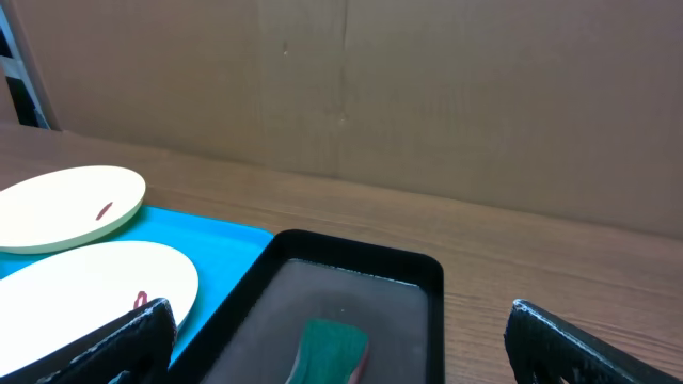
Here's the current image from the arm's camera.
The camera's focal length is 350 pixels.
**Question:** Is the sponge @ (331, 350) beyond where the jaws end up after a 20 cm advance along their pointing direction?
Options: Yes | No
**Answer:** No

**Question:** In the end effector frame, what up/down move lines me up with the sponge @ (331, 350)?
Options: up: 15.5 cm | down: 15.5 cm
**Answer:** down: 15.5 cm

**Question:** how far is the sponge @ (331, 350) off the gripper centerline, left or right in centimetres?
**Answer:** left: 0.6 cm

